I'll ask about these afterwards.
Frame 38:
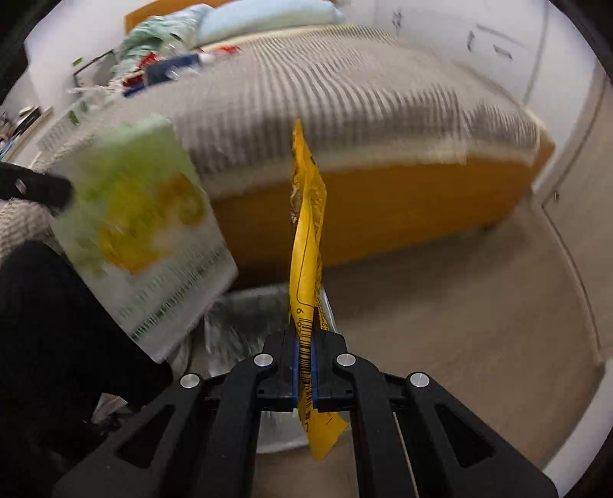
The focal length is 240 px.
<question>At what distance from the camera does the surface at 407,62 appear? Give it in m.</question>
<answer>About 0.369 metres.</answer>
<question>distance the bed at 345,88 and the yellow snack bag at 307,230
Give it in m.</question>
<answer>About 0.239 metres.</answer>
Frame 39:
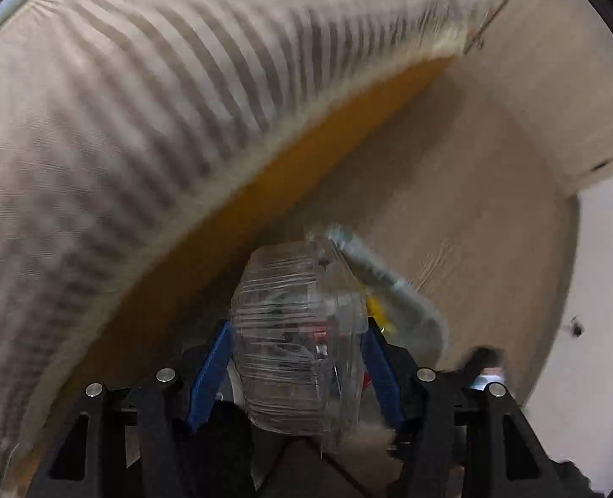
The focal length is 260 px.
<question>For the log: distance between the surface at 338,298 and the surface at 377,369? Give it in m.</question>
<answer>About 0.035 metres.</answer>
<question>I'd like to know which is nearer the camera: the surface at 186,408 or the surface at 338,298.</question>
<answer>The surface at 186,408.</answer>
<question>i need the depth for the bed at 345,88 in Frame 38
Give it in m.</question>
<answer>About 0.244 metres.</answer>
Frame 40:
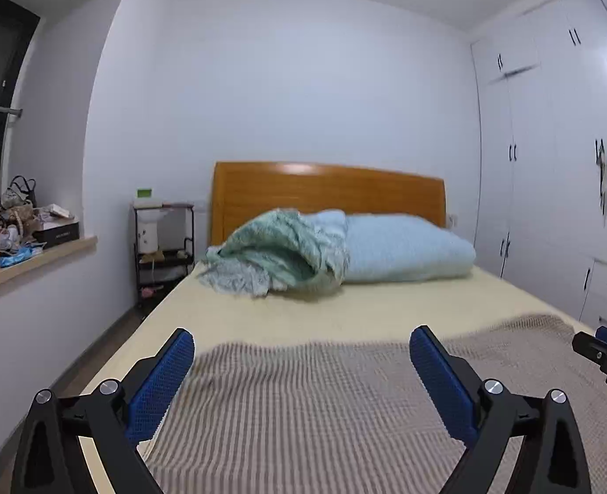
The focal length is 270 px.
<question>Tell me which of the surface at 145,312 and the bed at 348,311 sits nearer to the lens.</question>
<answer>The bed at 348,311.</answer>
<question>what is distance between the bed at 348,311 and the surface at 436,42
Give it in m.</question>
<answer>About 2.434 metres.</answer>
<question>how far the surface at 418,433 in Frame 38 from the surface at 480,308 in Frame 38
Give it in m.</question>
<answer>About 0.637 metres.</answer>
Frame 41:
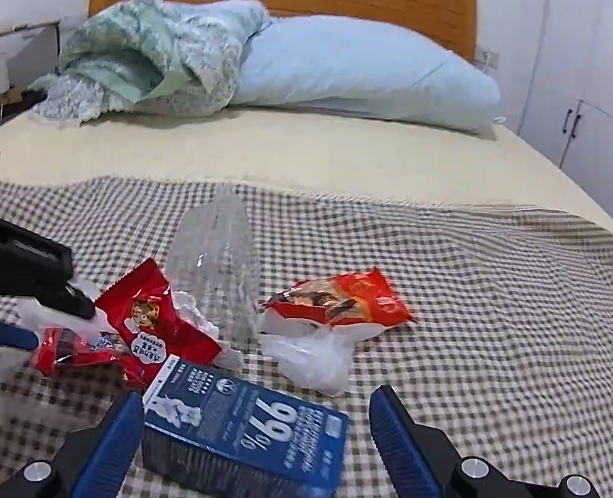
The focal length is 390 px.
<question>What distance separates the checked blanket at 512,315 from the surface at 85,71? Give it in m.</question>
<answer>About 1.031 metres.</answer>
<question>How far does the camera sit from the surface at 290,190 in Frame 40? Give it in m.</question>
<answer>About 1.763 metres.</answer>
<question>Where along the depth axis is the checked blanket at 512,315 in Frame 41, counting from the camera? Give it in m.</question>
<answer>About 0.428 metres.</answer>
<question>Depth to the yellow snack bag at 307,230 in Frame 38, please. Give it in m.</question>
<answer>About 0.121 metres.</answer>
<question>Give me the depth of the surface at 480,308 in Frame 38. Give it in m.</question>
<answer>About 0.499 metres.</answer>
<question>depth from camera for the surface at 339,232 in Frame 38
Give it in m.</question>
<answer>About 0.408 metres.</answer>
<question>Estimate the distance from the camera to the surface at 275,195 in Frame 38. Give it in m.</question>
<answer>About 0.291 metres.</answer>
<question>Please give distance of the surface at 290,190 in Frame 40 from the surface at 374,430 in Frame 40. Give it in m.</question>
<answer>About 1.552 metres.</answer>
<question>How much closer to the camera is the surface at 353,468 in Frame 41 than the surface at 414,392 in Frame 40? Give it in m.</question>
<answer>0.245 metres.</answer>
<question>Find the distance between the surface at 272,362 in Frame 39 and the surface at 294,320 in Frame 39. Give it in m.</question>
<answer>About 0.024 metres.</answer>
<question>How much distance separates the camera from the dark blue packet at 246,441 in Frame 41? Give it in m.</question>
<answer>About 0.204 metres.</answer>
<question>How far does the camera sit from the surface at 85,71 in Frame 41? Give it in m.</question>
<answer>About 0.791 metres.</answer>
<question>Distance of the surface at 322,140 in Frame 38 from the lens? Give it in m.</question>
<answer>About 0.243 metres.</answer>
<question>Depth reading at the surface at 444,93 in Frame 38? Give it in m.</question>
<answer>About 0.249 metres.</answer>
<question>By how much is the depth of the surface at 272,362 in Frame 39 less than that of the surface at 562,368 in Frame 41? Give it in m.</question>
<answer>0.252 metres.</answer>
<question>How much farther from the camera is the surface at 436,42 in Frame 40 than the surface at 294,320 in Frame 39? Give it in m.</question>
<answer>1.587 metres.</answer>
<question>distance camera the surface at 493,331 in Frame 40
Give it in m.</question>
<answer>About 0.735 metres.</answer>
